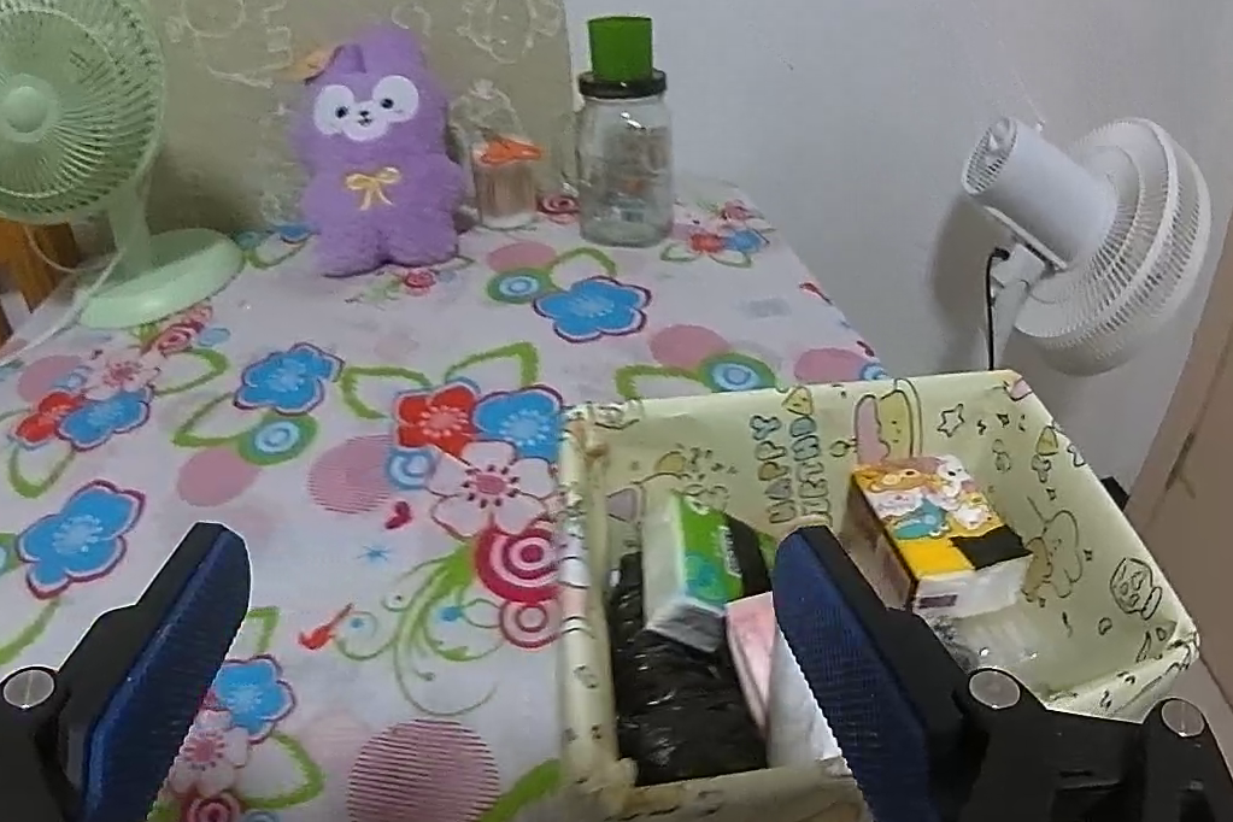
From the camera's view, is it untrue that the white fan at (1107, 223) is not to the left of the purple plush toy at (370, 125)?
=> No.
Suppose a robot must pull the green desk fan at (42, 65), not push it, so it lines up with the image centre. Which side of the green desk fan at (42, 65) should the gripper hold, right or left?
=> Right.
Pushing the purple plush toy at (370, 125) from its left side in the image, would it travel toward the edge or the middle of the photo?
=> The middle.
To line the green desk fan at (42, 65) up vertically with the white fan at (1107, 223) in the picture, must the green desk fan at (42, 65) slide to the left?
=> No.
